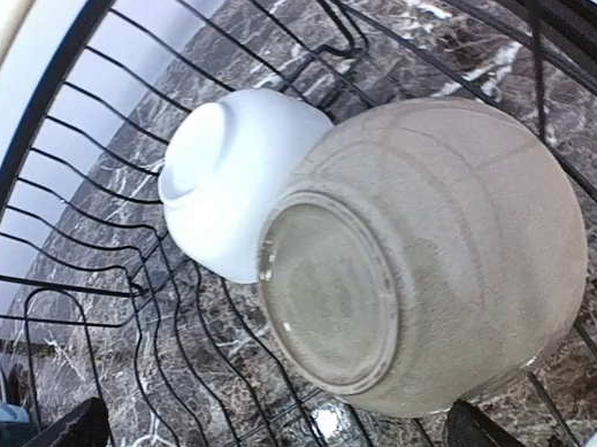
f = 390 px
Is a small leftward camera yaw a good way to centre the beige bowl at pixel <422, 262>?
no
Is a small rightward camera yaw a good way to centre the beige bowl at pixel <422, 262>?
yes
